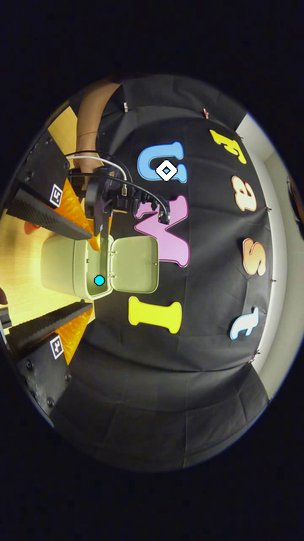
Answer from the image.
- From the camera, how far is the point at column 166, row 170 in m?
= 0.560
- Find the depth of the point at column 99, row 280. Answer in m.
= 0.492
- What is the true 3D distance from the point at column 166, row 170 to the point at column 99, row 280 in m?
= 0.656
